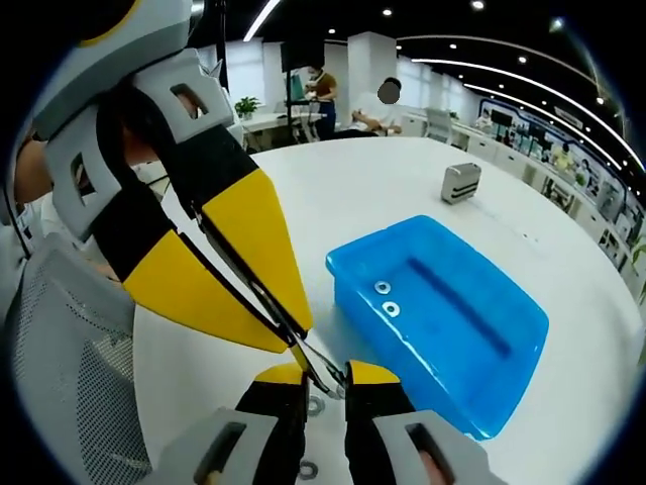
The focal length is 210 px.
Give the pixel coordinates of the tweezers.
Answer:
(318,360)

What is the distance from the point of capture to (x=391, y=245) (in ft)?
0.629

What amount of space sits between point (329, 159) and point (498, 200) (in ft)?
1.447

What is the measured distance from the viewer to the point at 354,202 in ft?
1.087

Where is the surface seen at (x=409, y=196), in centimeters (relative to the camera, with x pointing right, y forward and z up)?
(14.9, 35.2, 10.7)

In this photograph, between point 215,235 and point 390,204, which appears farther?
point 390,204

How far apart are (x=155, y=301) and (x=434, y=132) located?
2781 mm

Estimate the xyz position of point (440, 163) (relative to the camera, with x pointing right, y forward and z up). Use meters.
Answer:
(0.349, 0.538, 0.283)

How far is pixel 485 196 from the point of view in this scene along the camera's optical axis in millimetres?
380

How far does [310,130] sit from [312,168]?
1900mm

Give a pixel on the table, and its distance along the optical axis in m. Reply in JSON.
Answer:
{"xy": [333, 193], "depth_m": 0.358}

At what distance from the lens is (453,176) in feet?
0.985

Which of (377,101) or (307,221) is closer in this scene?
(307,221)

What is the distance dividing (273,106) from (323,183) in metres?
3.760

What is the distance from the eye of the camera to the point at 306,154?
0.559 m

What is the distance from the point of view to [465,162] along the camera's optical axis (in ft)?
1.963

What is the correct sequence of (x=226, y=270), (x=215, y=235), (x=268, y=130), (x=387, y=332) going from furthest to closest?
(x=268, y=130) > (x=226, y=270) > (x=387, y=332) > (x=215, y=235)

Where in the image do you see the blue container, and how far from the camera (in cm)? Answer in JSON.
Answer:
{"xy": [424, 379], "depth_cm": 10.3}

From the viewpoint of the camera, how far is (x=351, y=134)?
177.9cm

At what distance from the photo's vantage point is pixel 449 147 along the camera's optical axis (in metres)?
0.776
